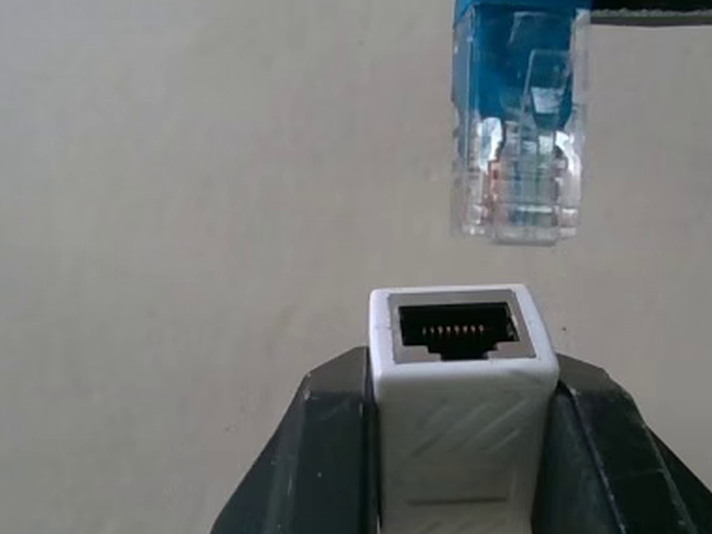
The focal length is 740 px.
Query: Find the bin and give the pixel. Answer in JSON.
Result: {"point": null}
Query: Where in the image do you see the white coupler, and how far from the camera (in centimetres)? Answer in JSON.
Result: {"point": [462, 426], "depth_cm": 8.1}
